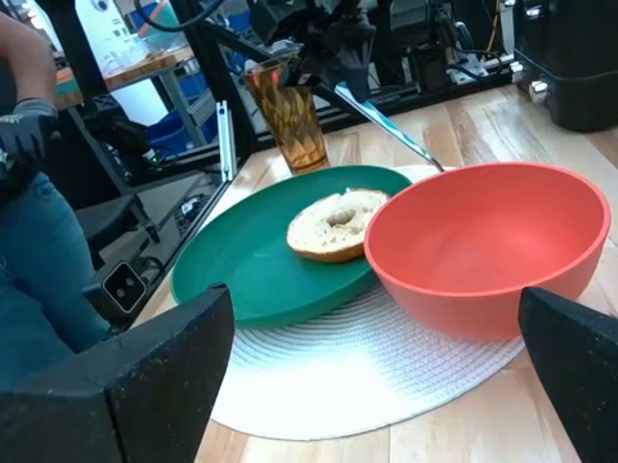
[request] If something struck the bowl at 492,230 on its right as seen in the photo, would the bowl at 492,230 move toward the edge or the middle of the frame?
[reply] The middle
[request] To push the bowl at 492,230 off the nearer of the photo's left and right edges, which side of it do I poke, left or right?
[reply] Left
